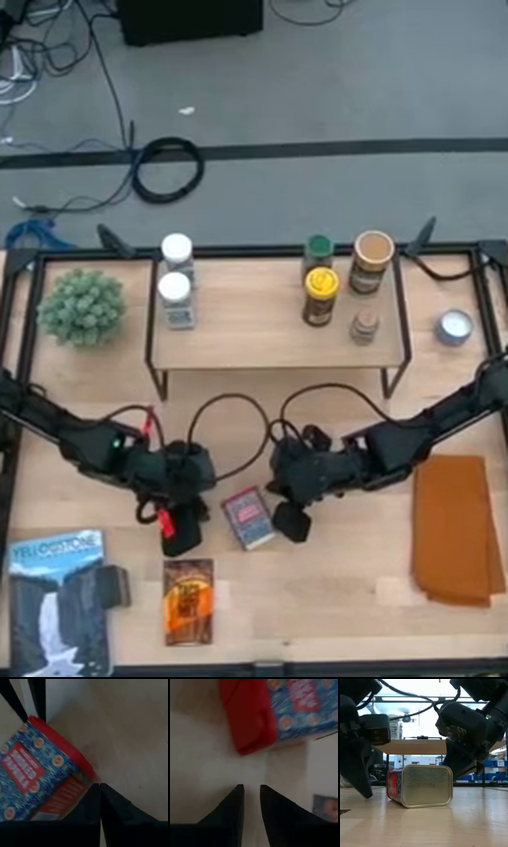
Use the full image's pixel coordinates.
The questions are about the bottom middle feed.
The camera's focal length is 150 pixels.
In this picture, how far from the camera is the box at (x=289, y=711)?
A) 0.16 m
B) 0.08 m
B
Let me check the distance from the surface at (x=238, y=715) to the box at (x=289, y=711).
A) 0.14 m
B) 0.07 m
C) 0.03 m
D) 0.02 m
C
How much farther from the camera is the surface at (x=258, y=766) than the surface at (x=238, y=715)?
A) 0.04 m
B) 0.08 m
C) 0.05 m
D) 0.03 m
D
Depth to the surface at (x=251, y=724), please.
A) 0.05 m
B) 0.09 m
B
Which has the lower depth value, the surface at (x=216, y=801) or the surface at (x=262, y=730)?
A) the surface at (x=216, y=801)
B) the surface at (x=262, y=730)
B
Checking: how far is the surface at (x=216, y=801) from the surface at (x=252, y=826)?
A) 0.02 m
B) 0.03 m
B
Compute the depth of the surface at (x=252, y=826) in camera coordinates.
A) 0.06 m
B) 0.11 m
B
